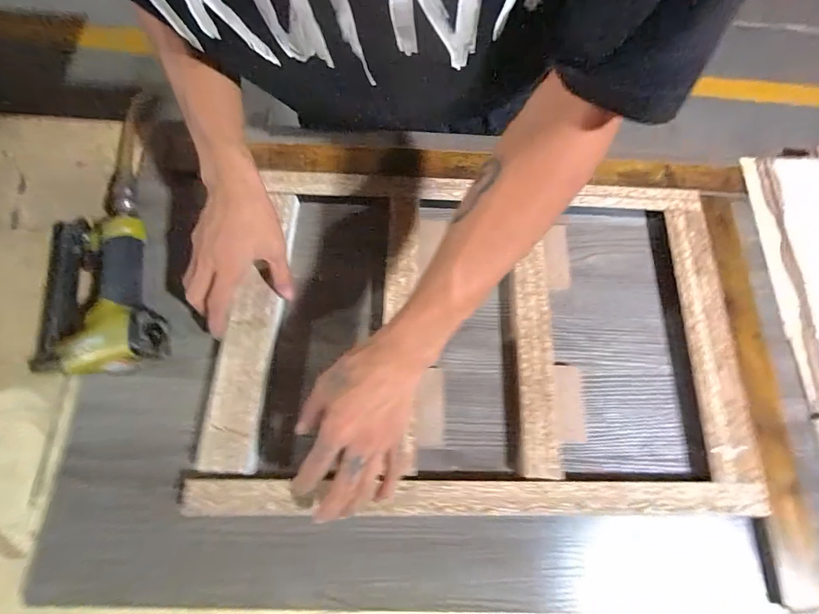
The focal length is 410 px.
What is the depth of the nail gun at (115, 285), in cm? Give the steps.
Edges: (107, 217), (107, 372)
Actual size ≈ 17.4 cm
Size in pixels = 372 − 217 = 155 px
Distance = focal length × actual size / size in pixels = 410 × 17.4 / 155 = 46.0 cm
